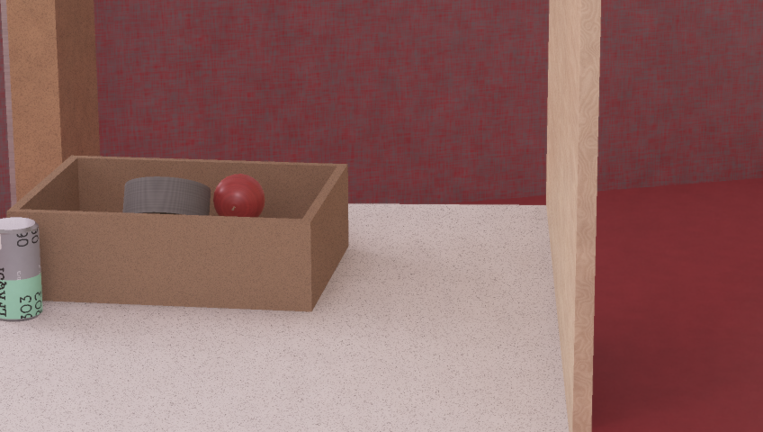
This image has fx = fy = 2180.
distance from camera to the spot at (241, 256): 2.80 m
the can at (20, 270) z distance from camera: 2.76 m
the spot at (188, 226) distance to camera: 2.80 m
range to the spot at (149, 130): 5.87 m
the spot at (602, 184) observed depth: 6.28 m
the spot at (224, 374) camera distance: 2.59 m
